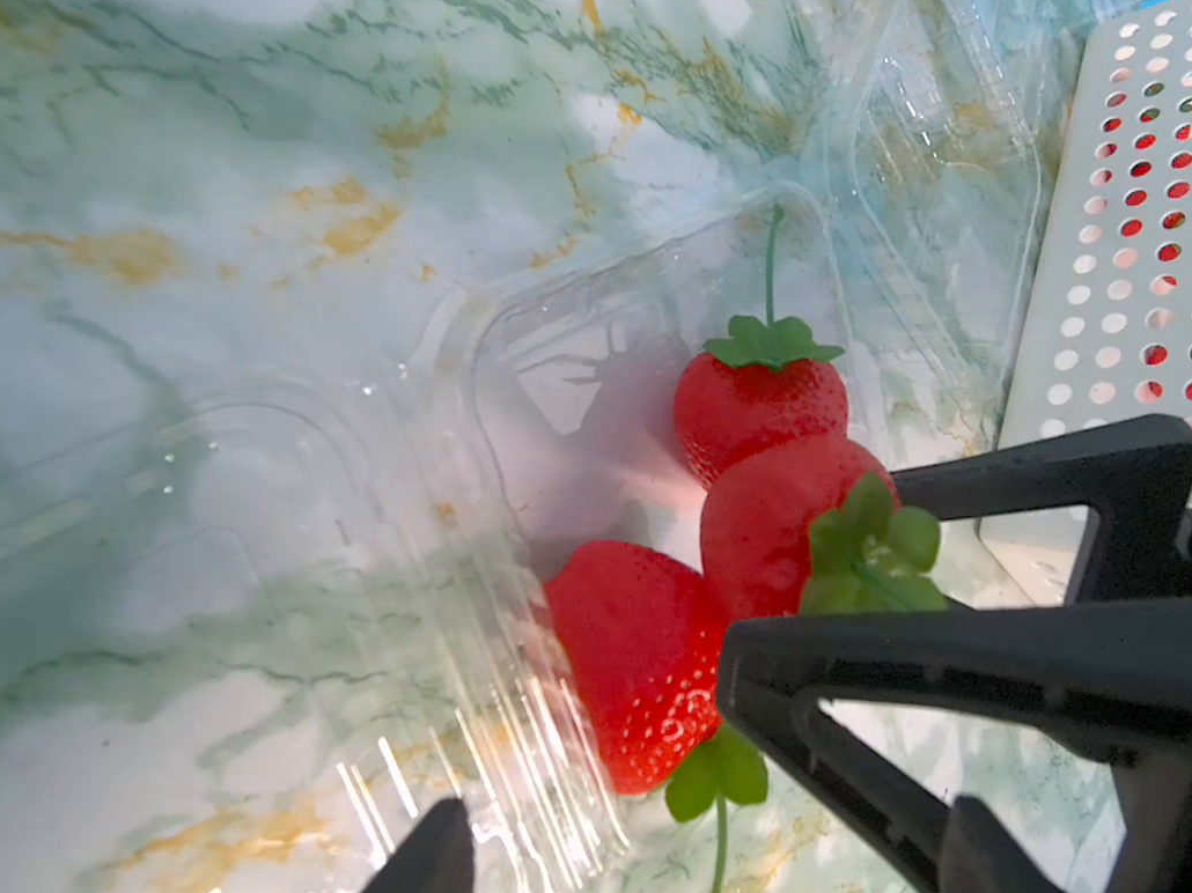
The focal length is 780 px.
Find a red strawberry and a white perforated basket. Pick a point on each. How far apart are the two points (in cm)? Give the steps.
Red strawberry: pixel (791, 482), depth ≈ 13.7 cm
White perforated basket: pixel (1177, 309), depth ≈ 29.9 cm
Offset in the image plane ≈ 17.5 cm
Depth offset = 29.9 − 13.7 = 16.2 cm
Straight-line distance = √(offset in the image plane² + depth offset²) = √(17.5² + 16.2²) = 23.8 cm
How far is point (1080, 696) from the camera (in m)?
0.097
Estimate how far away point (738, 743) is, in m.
0.144
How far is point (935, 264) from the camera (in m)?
0.280
